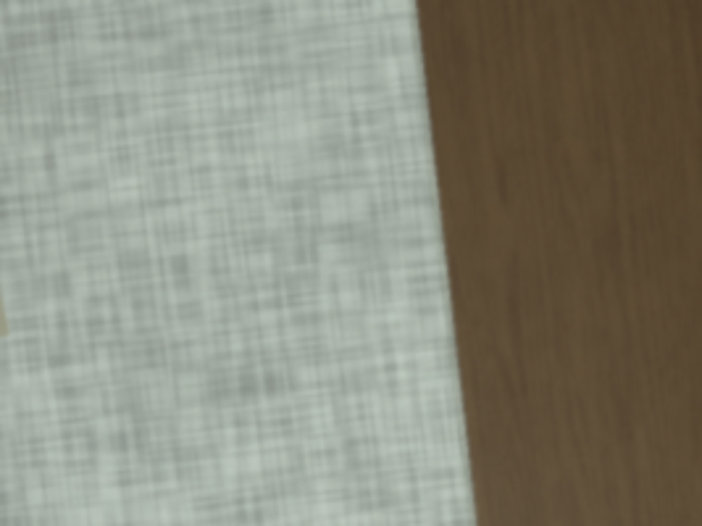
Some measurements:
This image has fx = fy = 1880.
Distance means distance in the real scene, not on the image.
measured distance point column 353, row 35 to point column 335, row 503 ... 109 mm
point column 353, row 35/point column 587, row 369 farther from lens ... Point column 587, row 369
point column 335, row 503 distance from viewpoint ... 437 mm
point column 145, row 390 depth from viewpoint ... 435 mm
